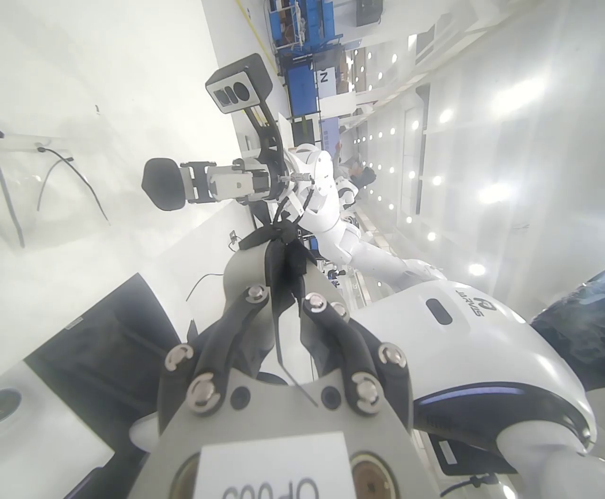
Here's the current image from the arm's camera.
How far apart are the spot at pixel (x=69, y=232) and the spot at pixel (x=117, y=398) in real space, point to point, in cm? Straight line: 56.6 centimetres.
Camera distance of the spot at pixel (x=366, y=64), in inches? That's 226.6 inches.
